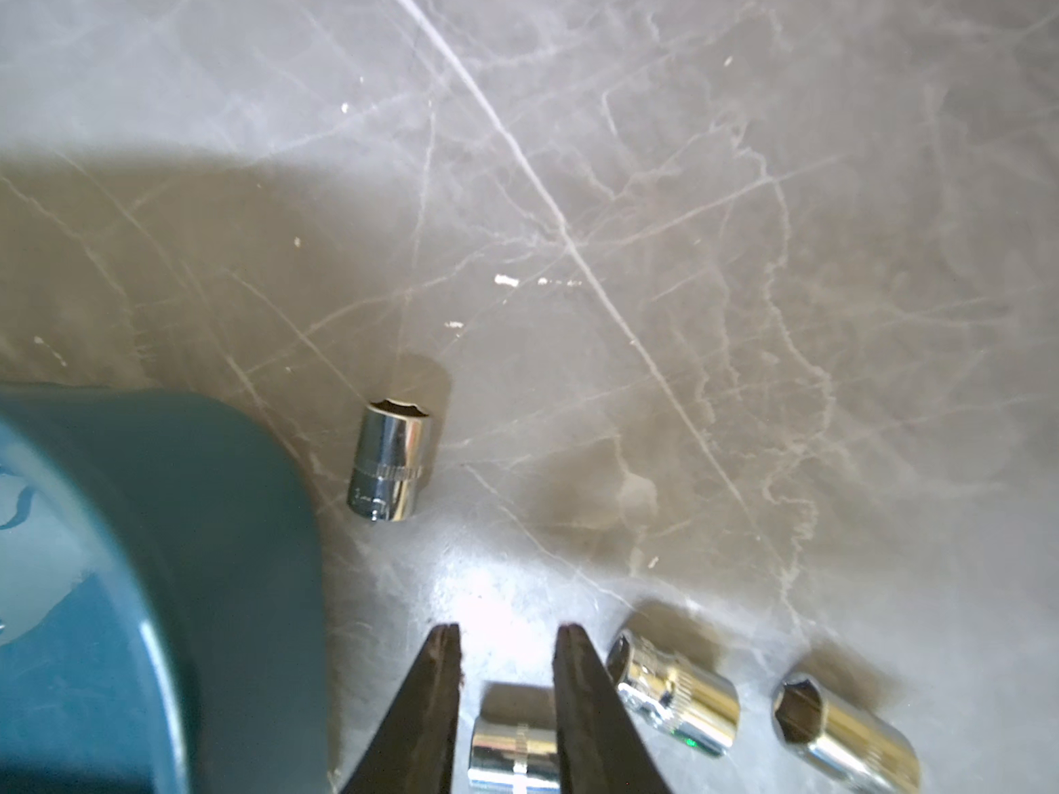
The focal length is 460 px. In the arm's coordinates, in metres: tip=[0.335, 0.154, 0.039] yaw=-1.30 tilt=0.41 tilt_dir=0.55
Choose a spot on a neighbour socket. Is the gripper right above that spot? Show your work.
Neighbour socket: at (675, 691)
Where the gripper would land: (508, 572)
Offset right in the picture ~ 0.041 m
Offset up in the picture ~ -0.019 m
Picture right, in the arm's axes = (cos(yaw), sin(yaw)) = (cos(-1.30), sin(-1.30)) = (0.267, -0.964)
Picture up, in the arm's axes = (-sin(yaw), cos(yaw)) = (0.964, 0.267)
Move = offset right * picture right + offset up * picture up = 0.041 * (0.267, -0.964) + (-0.019) * (0.964, 0.267) = (-0.007, -0.045) m
Goal = tip + move = (0.335, 0.154) + (-0.007, -0.045) = (0.328, 0.109) m
Distance to move = sqrt((-0.007)**2 + (-0.045)**2) = 0.046 m
Lined up (within 0.02 m)? 0.046 >= 0.02, so no
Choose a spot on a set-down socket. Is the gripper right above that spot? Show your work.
Set-down socket: at (513, 748)
Where the gripper would land: (508, 572)
Offset right in the picture ~ 0.002 m
Offset up in the picture ~ -0.043 m
Picture right, in the arm's axes = (cos(yaw), sin(yaw)) = (cos(-1.30), sin(-1.30)) = (0.267, -0.964)
Picture up, in the arm's axes = (-sin(yaw), cos(yaw)) = (0.964, 0.267)
Move = offset right * picture right + offset up * picture up = 0.002 * (0.267, -0.964) + (-0.043) * (0.964, 0.267) = (-0.041, -0.013) m
Goal = tip + move = (0.335, 0.154) + (-0.041, -0.013) = (0.294, 0.141) m
Distance to move = sqrt((-0.041)**2 + (-0.013)**2) = 0.043 m
Lined up (within 0.02 m)? 0.043 >= 0.02, so no
